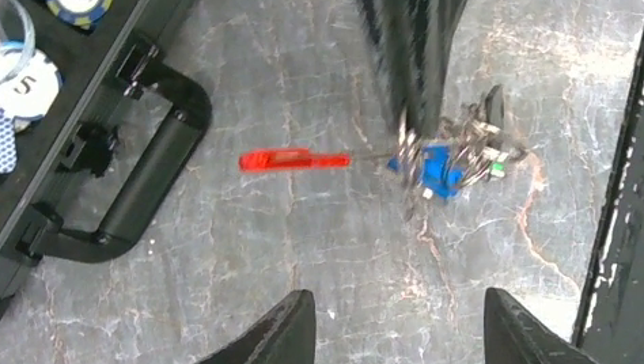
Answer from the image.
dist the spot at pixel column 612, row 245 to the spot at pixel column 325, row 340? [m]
~0.20 m
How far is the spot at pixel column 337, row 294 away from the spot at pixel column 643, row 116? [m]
~0.23 m
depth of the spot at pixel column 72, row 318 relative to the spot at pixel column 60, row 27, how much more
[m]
~0.07 m
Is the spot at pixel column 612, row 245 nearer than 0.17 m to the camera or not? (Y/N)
N
